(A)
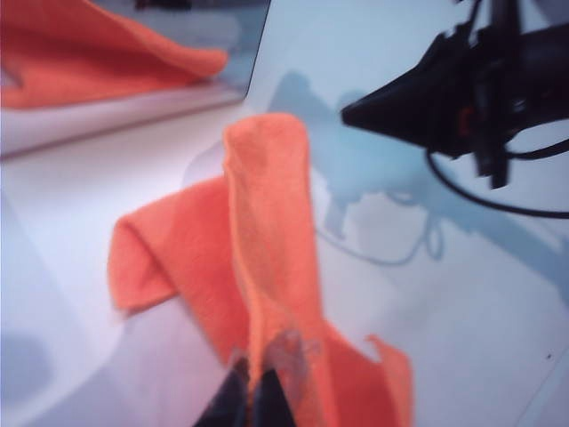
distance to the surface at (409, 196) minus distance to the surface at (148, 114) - 0.122 meters
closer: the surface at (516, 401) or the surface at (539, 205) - The surface at (516, 401)
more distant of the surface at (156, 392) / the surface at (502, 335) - The surface at (502, 335)
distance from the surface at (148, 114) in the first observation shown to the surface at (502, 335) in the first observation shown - 0.377 meters
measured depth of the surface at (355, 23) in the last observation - 0.509 meters
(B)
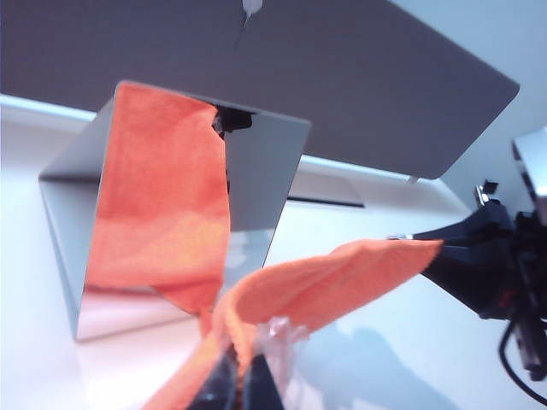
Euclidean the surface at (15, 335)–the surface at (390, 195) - 0.819 meters
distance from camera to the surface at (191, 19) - 0.536 meters
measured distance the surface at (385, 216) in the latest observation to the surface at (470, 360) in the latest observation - 0.336 meters
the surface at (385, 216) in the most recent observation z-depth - 0.864 meters
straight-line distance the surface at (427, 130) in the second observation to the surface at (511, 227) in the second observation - 0.713 meters
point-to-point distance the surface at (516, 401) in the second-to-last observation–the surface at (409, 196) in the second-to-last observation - 0.211 meters
